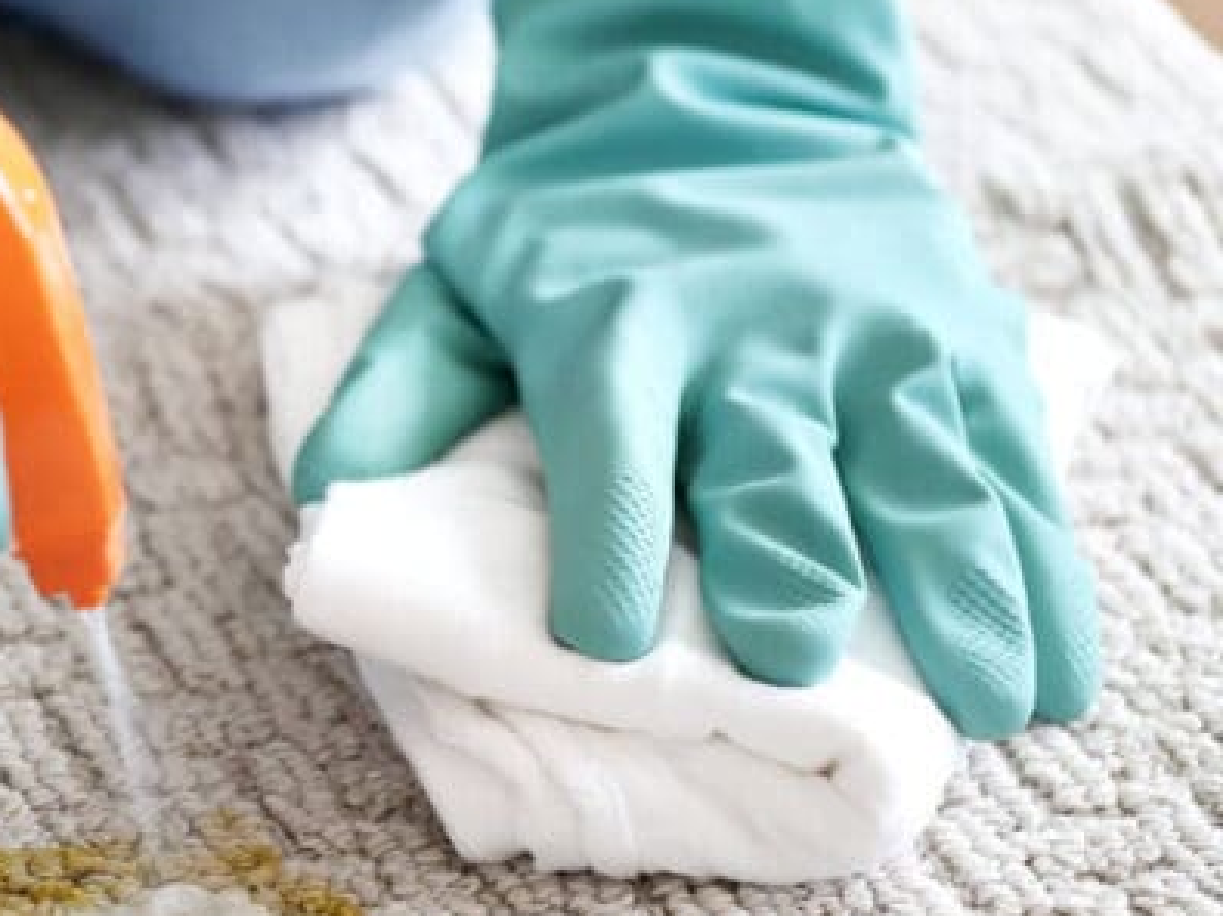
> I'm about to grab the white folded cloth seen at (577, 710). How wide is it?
156 millimetres.
